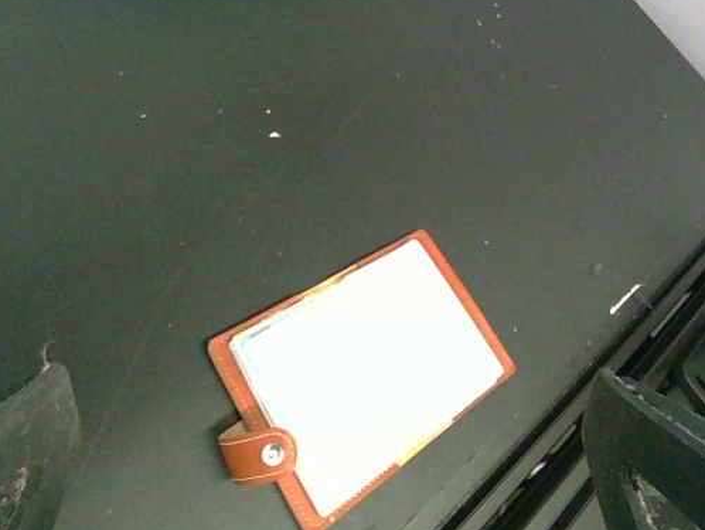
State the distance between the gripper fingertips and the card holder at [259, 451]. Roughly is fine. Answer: 7 inches.
